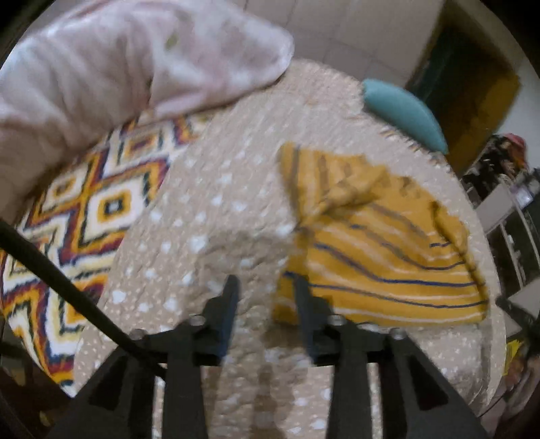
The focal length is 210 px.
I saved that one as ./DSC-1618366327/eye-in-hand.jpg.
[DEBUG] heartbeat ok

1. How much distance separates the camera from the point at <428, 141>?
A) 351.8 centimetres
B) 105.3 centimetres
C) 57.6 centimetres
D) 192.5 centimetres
C) 57.6 centimetres
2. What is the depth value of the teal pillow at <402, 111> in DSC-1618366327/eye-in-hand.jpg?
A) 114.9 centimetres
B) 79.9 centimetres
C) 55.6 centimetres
C) 55.6 centimetres
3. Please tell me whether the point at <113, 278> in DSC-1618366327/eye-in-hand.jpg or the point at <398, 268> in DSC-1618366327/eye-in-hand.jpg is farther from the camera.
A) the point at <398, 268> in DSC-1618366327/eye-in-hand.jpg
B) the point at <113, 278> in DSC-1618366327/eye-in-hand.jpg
A) the point at <398, 268> in DSC-1618366327/eye-in-hand.jpg
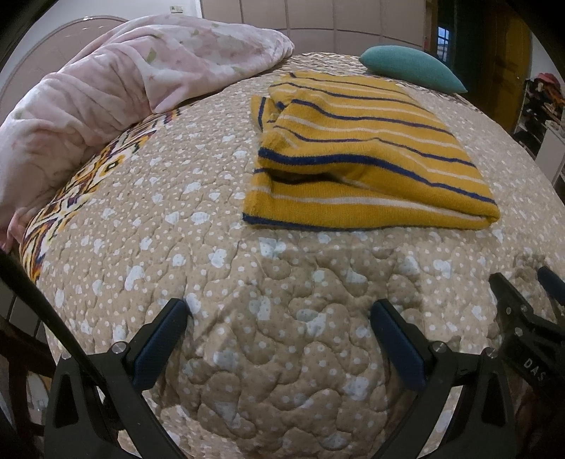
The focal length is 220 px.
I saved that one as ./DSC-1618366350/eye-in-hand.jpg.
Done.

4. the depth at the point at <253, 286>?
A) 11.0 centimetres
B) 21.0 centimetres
A) 11.0 centimetres
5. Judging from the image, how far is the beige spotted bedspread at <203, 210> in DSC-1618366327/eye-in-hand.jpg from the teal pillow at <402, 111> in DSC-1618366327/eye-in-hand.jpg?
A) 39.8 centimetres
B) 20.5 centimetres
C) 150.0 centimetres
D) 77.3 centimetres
D) 77.3 centimetres
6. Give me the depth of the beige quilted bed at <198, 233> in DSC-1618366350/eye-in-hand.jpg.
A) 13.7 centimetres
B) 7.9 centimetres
A) 13.7 centimetres
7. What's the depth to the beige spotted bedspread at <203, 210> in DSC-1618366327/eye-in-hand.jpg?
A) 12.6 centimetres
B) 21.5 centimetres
B) 21.5 centimetres
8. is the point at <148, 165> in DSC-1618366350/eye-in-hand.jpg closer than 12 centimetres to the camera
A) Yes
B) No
B) No
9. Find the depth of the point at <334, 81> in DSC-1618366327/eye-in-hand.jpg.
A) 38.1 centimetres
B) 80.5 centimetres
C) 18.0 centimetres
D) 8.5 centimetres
B) 80.5 centimetres
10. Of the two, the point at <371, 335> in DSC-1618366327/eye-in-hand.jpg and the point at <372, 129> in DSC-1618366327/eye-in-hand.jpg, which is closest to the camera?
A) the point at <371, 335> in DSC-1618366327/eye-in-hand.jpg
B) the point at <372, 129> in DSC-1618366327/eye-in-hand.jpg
A) the point at <371, 335> in DSC-1618366327/eye-in-hand.jpg
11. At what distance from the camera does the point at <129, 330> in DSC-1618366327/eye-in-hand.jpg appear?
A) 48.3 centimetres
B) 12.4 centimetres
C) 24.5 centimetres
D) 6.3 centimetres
B) 12.4 centimetres
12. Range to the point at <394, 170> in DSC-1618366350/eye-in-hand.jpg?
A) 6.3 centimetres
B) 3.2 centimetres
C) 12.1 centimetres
C) 12.1 centimetres
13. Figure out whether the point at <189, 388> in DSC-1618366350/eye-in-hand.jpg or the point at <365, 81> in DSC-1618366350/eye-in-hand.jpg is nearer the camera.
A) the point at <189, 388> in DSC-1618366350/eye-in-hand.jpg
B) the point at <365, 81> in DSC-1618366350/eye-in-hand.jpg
A) the point at <189, 388> in DSC-1618366350/eye-in-hand.jpg
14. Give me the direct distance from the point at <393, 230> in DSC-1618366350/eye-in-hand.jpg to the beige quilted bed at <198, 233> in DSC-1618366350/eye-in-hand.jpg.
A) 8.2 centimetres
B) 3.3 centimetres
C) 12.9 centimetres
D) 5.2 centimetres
C) 12.9 centimetres
